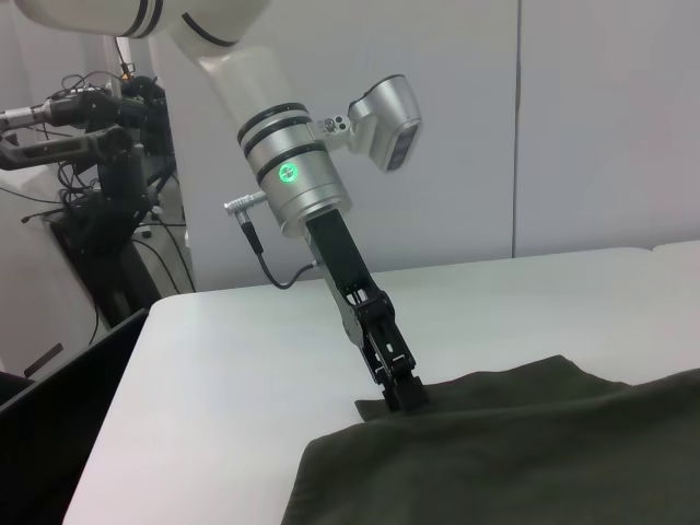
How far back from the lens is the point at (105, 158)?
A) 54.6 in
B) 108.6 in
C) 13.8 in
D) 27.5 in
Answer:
A) 54.6 in
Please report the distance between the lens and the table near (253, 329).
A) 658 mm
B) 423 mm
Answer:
A) 658 mm
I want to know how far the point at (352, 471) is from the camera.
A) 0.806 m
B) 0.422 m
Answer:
B) 0.422 m
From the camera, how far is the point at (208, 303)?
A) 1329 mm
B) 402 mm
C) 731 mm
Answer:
C) 731 mm
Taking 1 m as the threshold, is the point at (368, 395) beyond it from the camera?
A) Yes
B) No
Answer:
B) No
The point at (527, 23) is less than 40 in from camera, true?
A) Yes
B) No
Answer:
A) Yes
